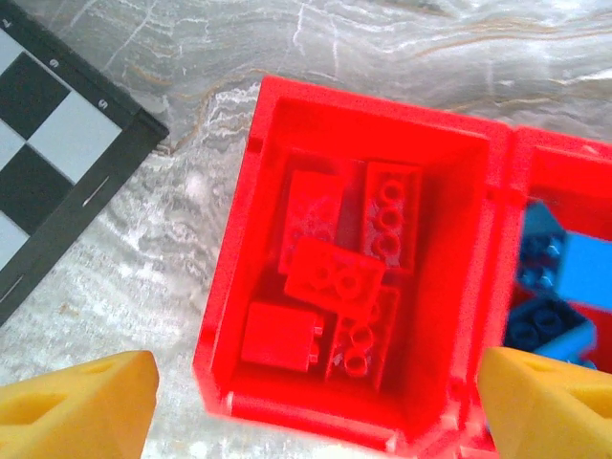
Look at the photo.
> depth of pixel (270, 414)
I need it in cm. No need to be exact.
Close to 20cm.
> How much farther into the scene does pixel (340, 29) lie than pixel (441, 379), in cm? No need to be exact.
It's 9cm farther away.
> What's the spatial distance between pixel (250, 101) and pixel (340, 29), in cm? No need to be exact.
I get 8cm.
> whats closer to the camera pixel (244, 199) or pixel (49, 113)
The closer one is pixel (244, 199).
